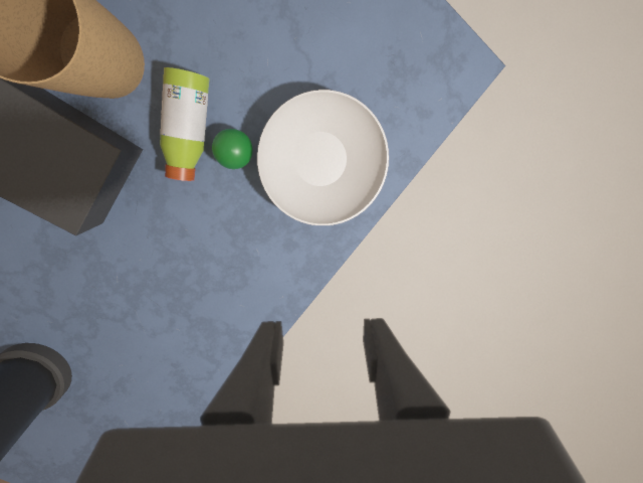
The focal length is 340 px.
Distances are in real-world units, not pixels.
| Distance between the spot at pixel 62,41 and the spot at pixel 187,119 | 144 mm |
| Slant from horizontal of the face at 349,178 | 35° |
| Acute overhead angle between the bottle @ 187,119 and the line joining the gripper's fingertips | 78° |
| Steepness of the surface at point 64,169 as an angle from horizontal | 0° |
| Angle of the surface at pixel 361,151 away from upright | 52° |
